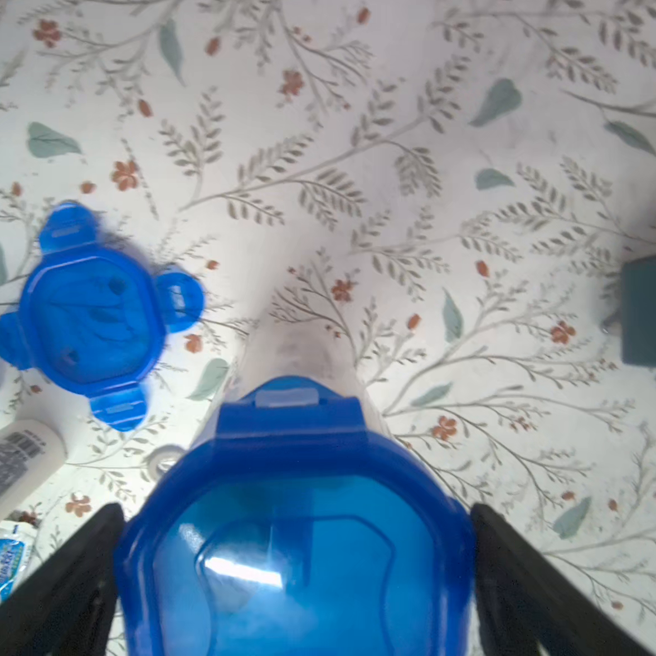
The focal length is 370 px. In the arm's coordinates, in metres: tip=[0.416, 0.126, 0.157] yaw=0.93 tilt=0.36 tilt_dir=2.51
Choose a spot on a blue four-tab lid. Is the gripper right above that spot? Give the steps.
Blue four-tab lid: pixel (91, 325)
Spot straight below the gripper: (298, 527)
Offset right in the picture ≈ -0.129 m
Offset up in the picture ≈ 0.030 m
Picture right, in the arm's axes = (cos(yaw), sin(yaw)) = (cos(0.93), sin(0.93)) = (0.598, 0.802)
Picture up, in the arm's axes = (-sin(yaw), cos(yaw)) = (-0.802, 0.598)
Move = offset right × picture right + offset up × picture up = -0.129 × (0.598, 0.802) + 0.030 × (-0.802, 0.598) = (-0.101, -0.086) m
New position = tip + move = (0.416, 0.126) + (-0.101, -0.086) = (0.315, 0.040) m
Distance to move = √((-0.101)² + (-0.086)²) = 0.133 m
Lined up (within 0.02 m)? 0.133 ≥ 0.02, so no
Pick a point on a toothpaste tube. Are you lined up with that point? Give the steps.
Toothpaste tube: pixel (13, 534)
Spot straight below the gripper: (298, 527)
Offset right in the picture ≈ -0.190 m
Offset up in the picture ≈ -0.102 m
Picture right, in the arm's axes = (cos(yaw), sin(yaw)) = (cos(0.93), sin(0.93)) = (0.598, 0.802)
Picture up, in the arm's axes = (-sin(yaw), cos(yaw)) = (-0.802, 0.598)
Move = offset right × picture right + offset up × picture up = -0.190 × (0.598, 0.802) + (-0.102) × (-0.802, 0.598) = (-0.032, -0.213) m
New position = tip + move = (0.416, 0.126) + (-0.032, -0.213) = (0.384, -0.087) m
Distance to move = √((-0.032)² + (-0.213)²) = 0.215 m
Lined up (within 0.02 m)? 0.215 ≥ 0.02, so no
